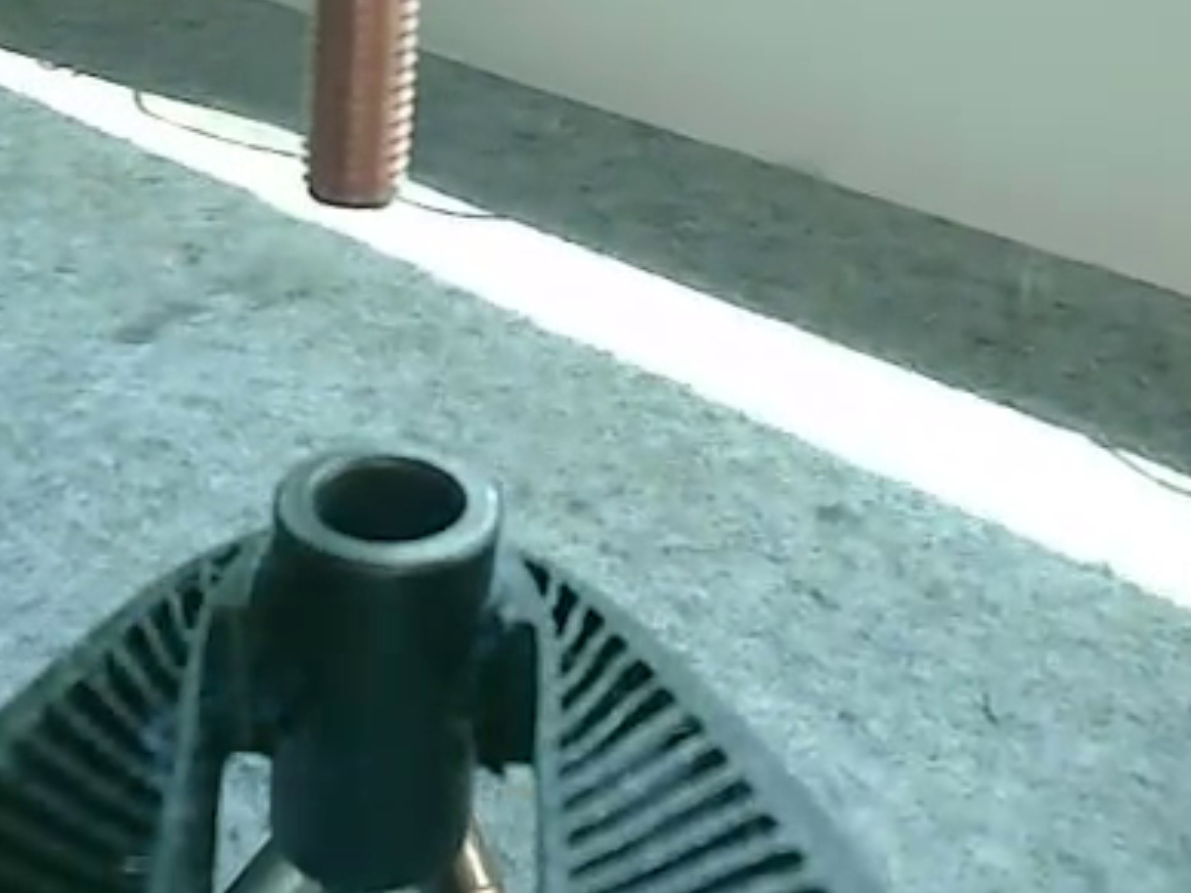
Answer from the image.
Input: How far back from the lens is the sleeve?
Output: The z-distance from the camera to the sleeve is 110mm.
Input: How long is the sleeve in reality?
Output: From one end to the other, the sleeve is roughly 39mm.
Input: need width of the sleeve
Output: The sleeve is roughly 19mm across.
